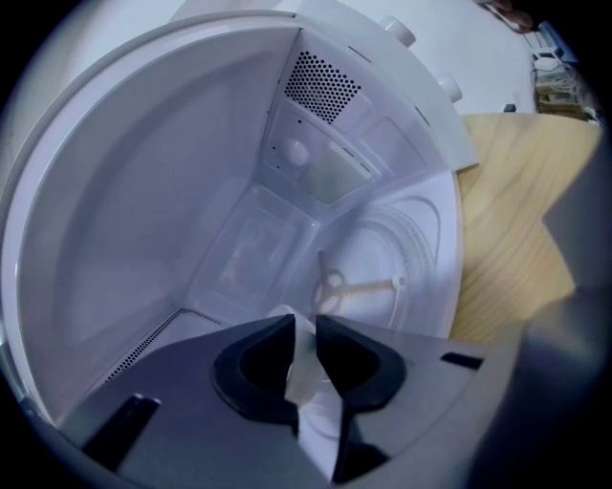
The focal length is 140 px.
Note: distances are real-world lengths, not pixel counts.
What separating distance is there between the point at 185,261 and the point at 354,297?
25.2 centimetres

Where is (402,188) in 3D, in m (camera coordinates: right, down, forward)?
(0.112, -0.064, 0.144)

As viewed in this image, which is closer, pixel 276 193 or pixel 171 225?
pixel 171 225

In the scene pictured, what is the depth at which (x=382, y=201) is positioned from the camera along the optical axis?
16.9 centimetres

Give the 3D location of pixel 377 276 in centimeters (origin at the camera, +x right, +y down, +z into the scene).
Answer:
(7.1, 3.2, 13.3)

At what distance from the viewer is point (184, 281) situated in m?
0.201

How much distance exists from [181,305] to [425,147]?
0.384m

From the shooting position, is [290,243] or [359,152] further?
[290,243]

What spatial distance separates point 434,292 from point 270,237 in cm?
27.7

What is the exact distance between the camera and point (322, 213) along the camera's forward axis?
28.3 centimetres

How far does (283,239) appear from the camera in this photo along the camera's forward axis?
0.307m

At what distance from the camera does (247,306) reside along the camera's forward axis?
265 millimetres

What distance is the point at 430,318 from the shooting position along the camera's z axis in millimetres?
73

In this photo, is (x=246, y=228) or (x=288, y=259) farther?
(x=288, y=259)

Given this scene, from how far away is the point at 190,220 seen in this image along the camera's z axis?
163 mm

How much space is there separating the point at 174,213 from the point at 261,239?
17.4 centimetres

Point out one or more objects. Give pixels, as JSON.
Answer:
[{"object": "white bowl", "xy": [304, 368]}]

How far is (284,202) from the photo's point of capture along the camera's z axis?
298mm
